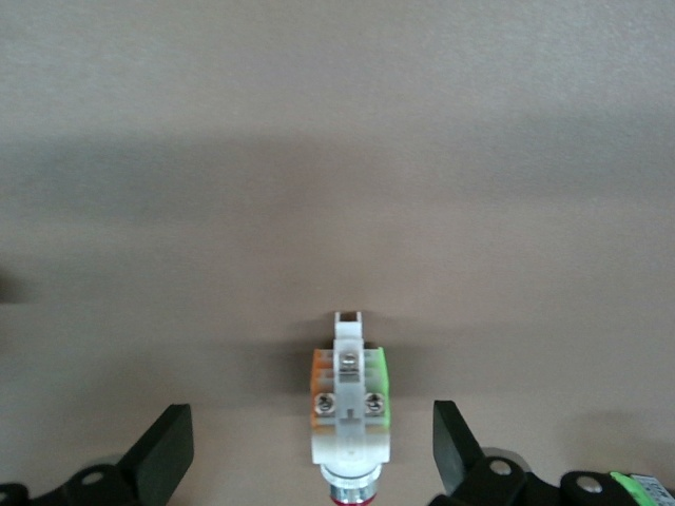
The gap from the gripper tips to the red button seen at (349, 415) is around 20 mm.
